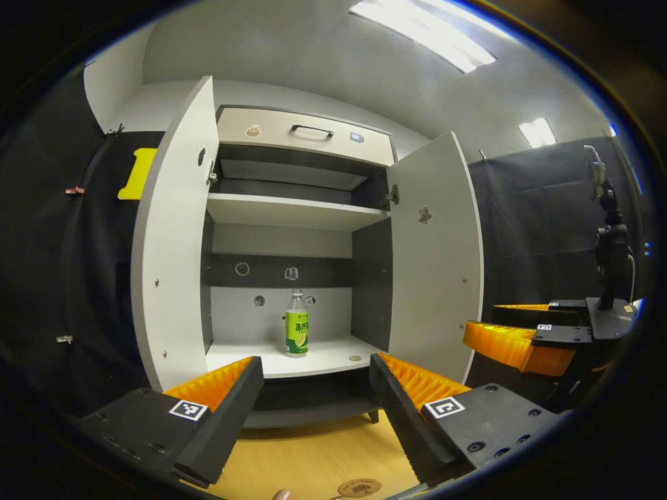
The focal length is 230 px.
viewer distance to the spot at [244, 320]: 65.8 centimeters
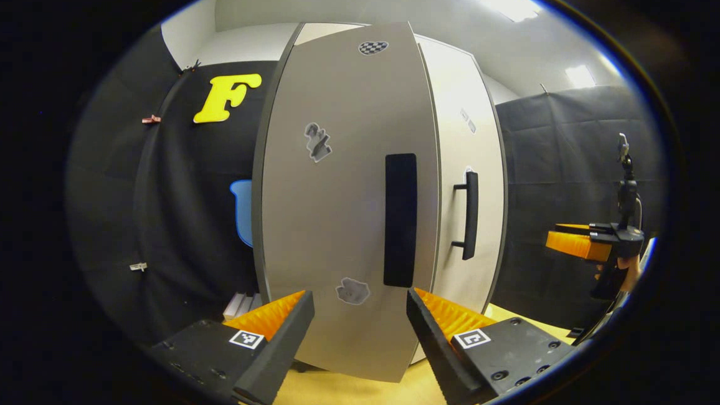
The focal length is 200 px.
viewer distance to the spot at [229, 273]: 67.8 centimeters
